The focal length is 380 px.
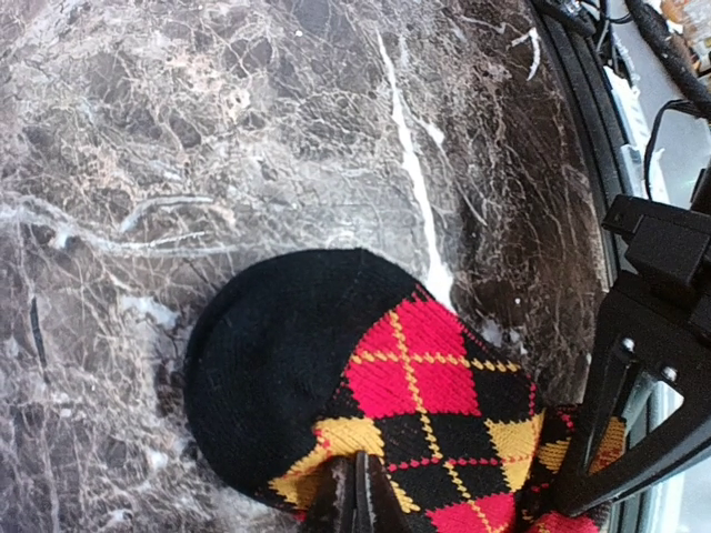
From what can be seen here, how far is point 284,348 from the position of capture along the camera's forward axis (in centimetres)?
8.9

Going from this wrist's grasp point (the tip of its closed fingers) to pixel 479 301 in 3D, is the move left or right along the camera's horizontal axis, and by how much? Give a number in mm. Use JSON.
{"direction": "right", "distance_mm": 43}

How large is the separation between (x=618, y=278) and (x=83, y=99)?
0.188m

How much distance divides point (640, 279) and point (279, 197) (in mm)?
126

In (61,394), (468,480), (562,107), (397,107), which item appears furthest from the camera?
(562,107)

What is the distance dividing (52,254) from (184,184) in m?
0.040

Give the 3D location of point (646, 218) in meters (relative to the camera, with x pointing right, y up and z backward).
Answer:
(0.092, 0.015, -0.091)

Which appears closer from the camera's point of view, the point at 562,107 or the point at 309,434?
the point at 309,434

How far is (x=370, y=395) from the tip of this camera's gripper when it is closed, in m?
0.021

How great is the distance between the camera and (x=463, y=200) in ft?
0.424

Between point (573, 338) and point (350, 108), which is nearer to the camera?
point (350, 108)

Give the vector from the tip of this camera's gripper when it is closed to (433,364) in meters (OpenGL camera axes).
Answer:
(0.022, 0.027, -0.009)

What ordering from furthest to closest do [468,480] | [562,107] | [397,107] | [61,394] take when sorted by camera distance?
[562,107] > [397,107] > [468,480] > [61,394]

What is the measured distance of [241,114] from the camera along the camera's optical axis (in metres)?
0.103

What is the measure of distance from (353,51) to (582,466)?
16.9cm

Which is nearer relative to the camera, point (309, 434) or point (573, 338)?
point (309, 434)

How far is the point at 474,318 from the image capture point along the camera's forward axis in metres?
0.123

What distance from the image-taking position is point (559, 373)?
136mm

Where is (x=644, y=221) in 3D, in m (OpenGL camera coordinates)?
(0.091, 0.014, -0.092)

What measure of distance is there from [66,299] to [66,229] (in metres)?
0.018

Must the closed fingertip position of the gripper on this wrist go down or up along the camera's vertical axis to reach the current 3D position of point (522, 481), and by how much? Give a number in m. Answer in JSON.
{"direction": "down", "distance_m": 0.020}

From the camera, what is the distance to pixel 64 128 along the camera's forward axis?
8.1 centimetres

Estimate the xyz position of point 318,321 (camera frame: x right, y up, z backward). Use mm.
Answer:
(-7, -13, -94)

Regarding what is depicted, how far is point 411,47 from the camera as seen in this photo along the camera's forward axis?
0.134m

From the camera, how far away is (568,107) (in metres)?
0.176

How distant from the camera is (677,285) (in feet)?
0.255
